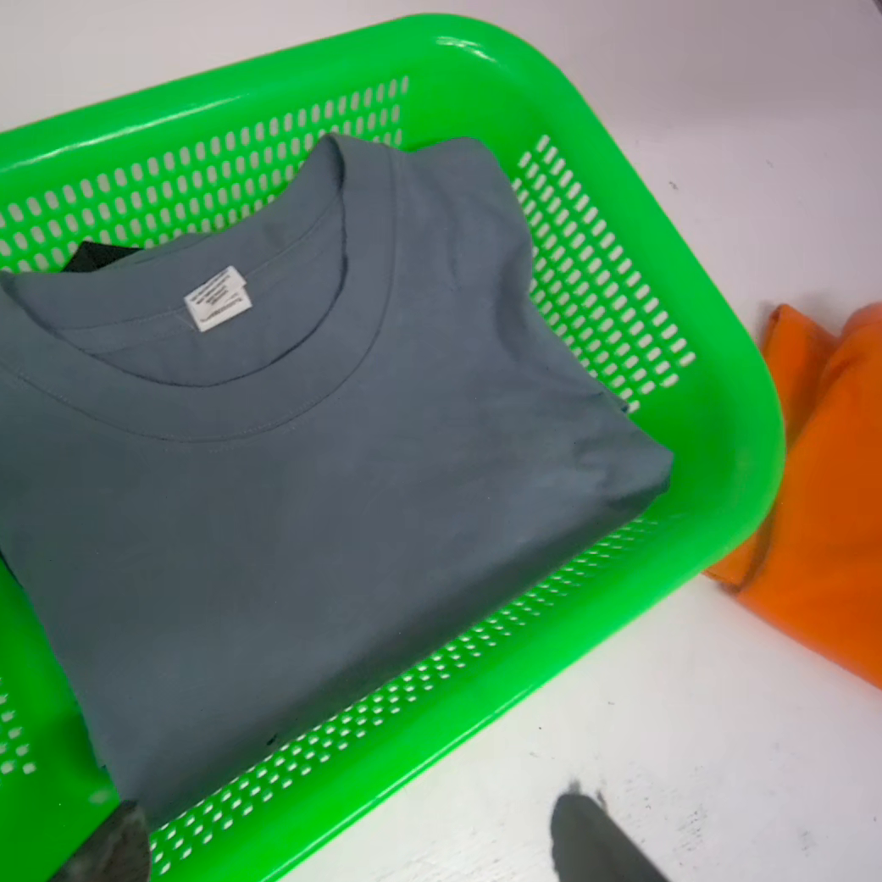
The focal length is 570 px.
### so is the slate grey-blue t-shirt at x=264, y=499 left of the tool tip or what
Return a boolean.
True

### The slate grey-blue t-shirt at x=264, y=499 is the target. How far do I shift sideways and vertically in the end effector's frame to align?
Left by 4.2 cm; down by 2.4 cm

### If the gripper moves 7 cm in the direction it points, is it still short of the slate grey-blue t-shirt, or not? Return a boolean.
True

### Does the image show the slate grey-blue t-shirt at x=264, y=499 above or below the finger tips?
Above

